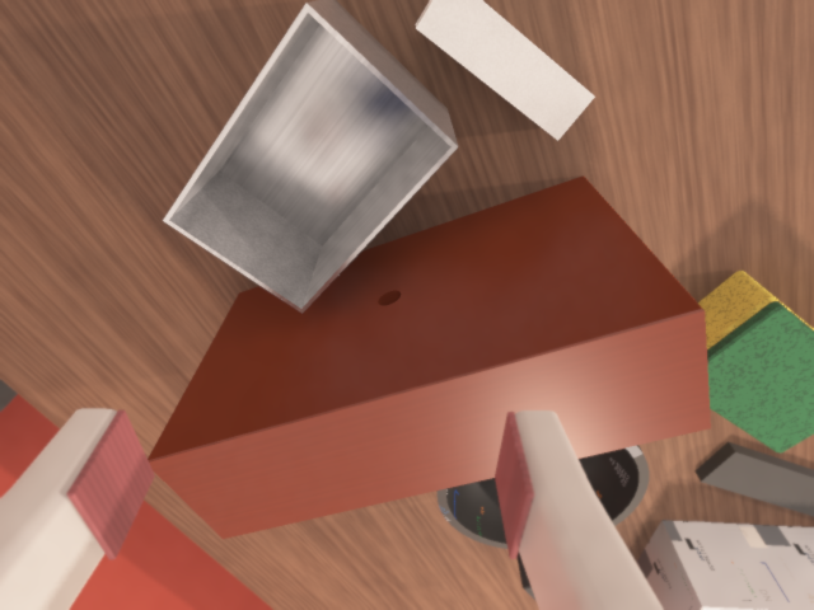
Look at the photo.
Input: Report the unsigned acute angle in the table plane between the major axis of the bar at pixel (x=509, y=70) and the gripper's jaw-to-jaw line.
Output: 33°
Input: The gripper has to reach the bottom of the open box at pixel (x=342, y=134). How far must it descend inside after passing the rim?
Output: 52 mm
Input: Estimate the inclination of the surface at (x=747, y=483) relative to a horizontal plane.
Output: 0°
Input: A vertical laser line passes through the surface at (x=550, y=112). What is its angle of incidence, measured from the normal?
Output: 0°
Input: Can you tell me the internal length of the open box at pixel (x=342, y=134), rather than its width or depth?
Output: 80 mm
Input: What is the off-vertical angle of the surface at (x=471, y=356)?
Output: 0°
